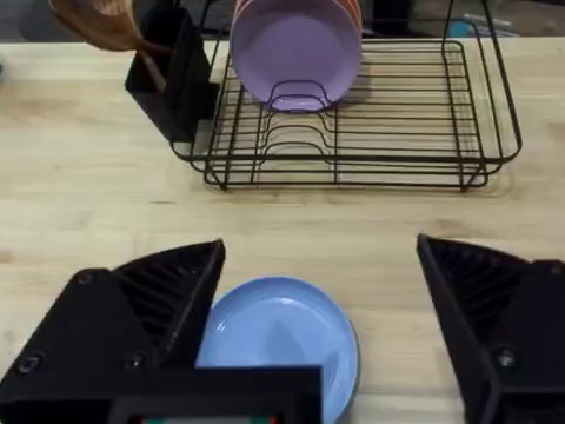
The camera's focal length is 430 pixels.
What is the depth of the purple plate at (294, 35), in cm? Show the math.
Physical size: about 17.5 cm
Edge pixels: (232, 55), (361, 55)
Size in the image = 361 - 232 = 129 px
Depth = focal length * physical size / size in the image = 430 * 17.5 / 129 = 58.3 cm
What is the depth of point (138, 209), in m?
0.571
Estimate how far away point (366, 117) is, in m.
0.628
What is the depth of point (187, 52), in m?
0.554
